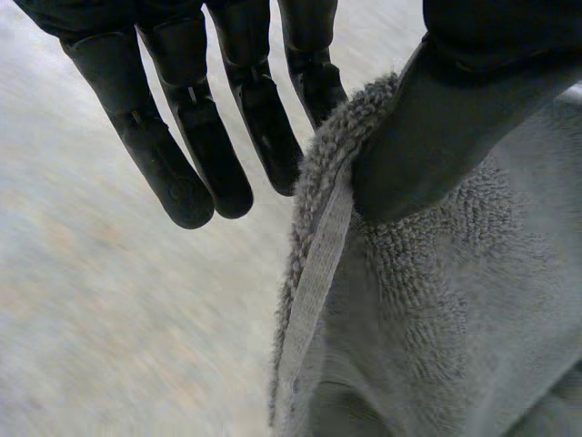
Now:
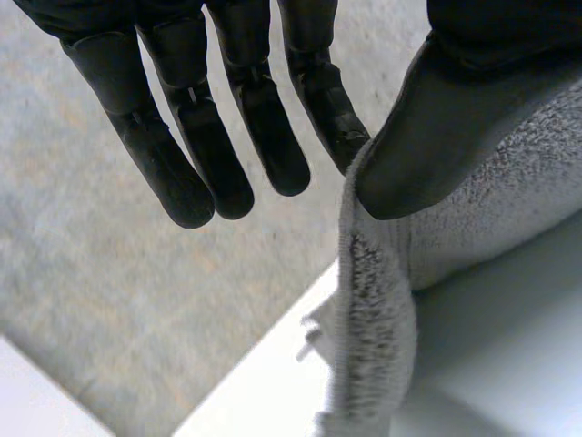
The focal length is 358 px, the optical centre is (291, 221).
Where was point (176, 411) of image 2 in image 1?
out of view
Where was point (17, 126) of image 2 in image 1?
[5, 255]
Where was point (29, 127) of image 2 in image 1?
[17, 257]
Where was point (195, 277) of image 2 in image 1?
[174, 418]
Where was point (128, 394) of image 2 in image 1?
out of view
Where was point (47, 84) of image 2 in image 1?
[43, 213]
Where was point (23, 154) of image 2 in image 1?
[6, 284]
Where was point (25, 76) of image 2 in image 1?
[21, 206]
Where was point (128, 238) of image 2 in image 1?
[106, 374]
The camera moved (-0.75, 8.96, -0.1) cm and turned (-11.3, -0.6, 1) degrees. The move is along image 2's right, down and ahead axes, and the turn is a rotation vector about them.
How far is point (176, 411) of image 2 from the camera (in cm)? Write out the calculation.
Match in image 1: out of view, so can't triangulate
Depth ~ 52.0 cm
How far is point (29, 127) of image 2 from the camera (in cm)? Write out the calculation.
Match in image 1: (17, 257)
Lens distortion: small
Corrected for the turn = (17, 257) rotated by (11.3, 0.6, -1) degrees = (23, 191)
Disparity in y = 191 - 127 = 64 px
Pixels from centre = 191 - 221 = -30 px
Depth = (focal length * move down - pixels from centre * move ahead) / disparity = (358 * 8.96 - (-30) * (-0.1)) / 64 = (3207.68 - 3) / 64 = 3204.68 / 64 = 50.1 cm
